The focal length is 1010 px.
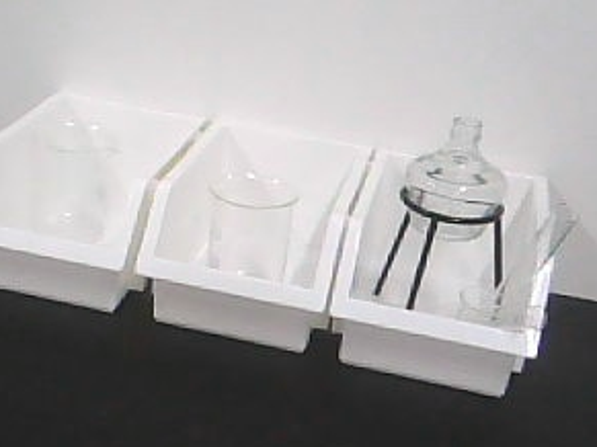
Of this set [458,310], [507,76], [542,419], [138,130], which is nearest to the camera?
[542,419]

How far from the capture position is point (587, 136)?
924 millimetres

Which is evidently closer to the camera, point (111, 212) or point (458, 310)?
point (458, 310)

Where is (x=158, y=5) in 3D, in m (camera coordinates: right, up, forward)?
(-0.130, 0.203, 0.942)

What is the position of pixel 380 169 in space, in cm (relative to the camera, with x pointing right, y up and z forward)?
(7.3, 4.9, 91.8)

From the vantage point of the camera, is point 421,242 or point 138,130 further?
point 138,130

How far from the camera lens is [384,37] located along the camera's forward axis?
0.919m

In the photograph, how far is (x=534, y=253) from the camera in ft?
2.614

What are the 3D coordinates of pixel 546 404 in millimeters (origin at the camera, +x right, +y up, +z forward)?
(190, -140, 794)

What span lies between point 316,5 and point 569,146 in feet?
0.846

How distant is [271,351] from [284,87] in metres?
0.271

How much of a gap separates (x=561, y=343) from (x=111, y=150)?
1.474 ft

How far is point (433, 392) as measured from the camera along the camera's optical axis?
0.789m

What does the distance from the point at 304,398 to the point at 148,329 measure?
0.147 metres

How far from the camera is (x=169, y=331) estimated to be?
0.816m

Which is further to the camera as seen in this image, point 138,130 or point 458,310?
point 138,130

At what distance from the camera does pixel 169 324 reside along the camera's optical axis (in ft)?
2.710

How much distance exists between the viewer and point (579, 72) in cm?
90.3

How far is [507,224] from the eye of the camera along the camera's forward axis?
36.17 inches

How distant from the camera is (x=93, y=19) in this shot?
37.70 inches

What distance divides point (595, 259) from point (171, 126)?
0.418 metres

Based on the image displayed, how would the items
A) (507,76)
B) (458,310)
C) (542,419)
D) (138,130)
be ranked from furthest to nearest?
(138,130)
(507,76)
(458,310)
(542,419)

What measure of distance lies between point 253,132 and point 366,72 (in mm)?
120
